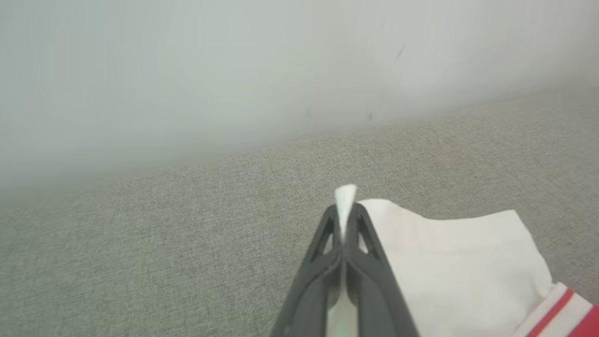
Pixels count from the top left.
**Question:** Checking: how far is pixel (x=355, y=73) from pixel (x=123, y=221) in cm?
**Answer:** 30.5

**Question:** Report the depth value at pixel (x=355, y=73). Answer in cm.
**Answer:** 39.8

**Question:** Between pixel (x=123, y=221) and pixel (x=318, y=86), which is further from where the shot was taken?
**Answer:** pixel (x=318, y=86)

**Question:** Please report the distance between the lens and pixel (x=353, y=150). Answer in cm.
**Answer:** 26.4

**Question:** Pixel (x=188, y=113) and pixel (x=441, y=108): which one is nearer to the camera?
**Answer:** pixel (x=188, y=113)

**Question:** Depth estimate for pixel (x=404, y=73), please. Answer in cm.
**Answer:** 41.8

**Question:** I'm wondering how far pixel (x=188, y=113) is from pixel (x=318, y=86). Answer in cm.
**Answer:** 15.5

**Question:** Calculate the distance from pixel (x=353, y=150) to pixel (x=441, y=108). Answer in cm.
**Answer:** 28.3

